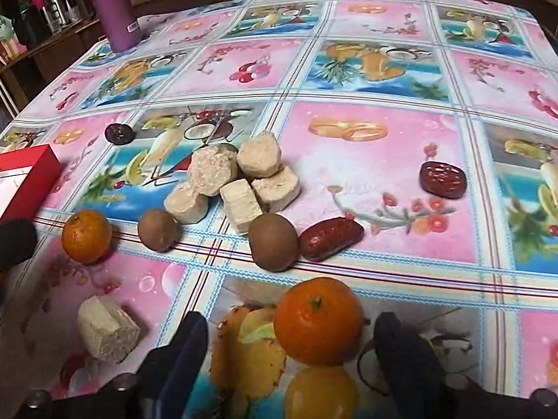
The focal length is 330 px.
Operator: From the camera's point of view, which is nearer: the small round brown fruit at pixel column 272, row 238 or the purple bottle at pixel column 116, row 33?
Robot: The small round brown fruit.
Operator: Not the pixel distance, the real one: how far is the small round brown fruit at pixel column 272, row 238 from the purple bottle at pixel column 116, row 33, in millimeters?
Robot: 525 millimeters.
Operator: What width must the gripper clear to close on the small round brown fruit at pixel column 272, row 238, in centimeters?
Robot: 2.2 centimeters.
